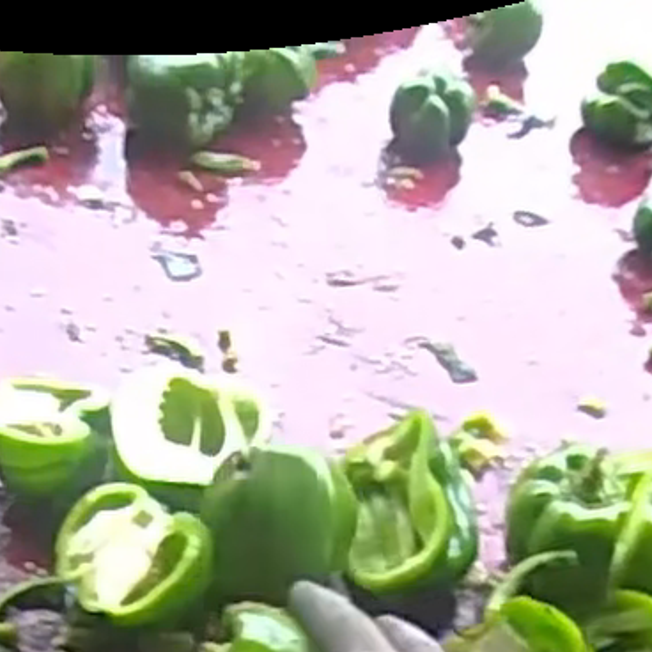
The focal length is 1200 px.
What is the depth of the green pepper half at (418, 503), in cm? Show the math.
Edge pixels: (410, 410), (409, 593)
Actual span ≈ 8.7 cm
Apparent span = √((410 - 409)² + (593 - 410)²) = 183 px
Depth = focal length · actual span / apparent span = 1200 · 8.7 / 183 = 57.0 cm
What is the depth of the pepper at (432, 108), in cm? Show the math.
Edge pixels: (432, 69), (432, 158)
Actual span ≈ 6.4 cm
Apparent span = 158 - 69 = 89 px
Depth = focal length · actual span / apparent span = 1200 · 6.4 / 89 = 86.3 cm
